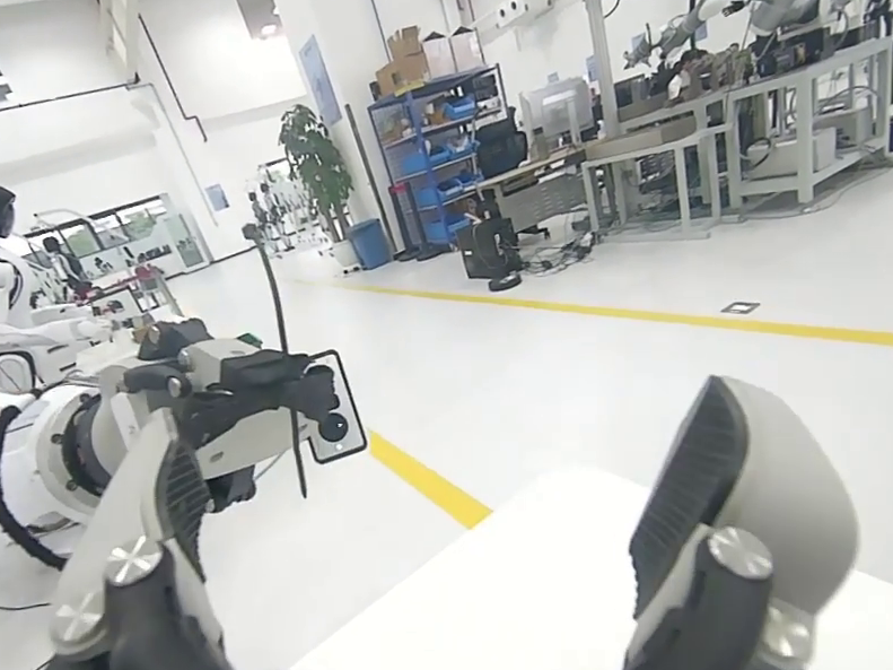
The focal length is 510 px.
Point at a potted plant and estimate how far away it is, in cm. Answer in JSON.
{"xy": [313, 155], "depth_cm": 525.1}
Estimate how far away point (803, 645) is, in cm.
6.8
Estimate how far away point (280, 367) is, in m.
0.179
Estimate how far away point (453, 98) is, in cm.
481.0
